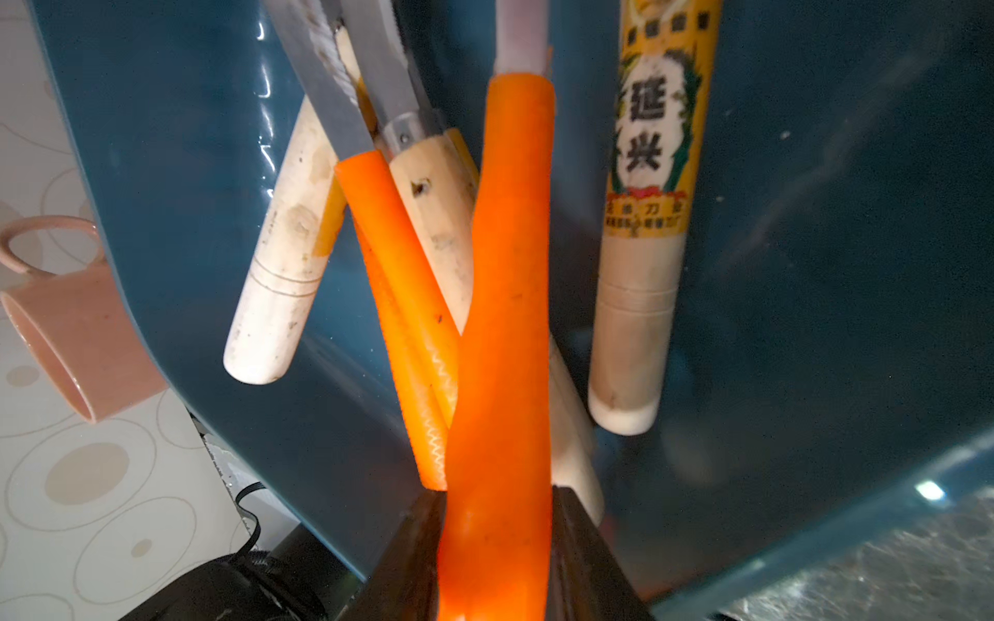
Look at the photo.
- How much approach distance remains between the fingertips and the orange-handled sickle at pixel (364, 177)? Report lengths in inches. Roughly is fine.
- 2 in.
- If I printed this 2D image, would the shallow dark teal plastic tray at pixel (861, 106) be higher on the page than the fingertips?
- Yes.
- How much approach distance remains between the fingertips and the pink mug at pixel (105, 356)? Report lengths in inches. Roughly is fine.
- 4 in.
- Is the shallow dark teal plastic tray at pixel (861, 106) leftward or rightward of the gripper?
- Right.
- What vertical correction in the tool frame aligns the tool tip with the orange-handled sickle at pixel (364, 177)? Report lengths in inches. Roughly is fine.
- 3 in up.
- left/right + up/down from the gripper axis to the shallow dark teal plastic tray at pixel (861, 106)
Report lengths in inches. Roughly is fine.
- 3 in right, then 4 in up.
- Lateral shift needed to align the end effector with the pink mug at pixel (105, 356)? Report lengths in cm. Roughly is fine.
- 24 cm left.
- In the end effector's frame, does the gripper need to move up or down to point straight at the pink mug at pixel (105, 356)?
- Down.
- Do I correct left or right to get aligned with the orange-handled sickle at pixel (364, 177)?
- Left.
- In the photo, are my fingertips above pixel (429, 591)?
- Yes.
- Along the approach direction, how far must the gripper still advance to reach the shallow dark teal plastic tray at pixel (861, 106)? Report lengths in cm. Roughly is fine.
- 3 cm.
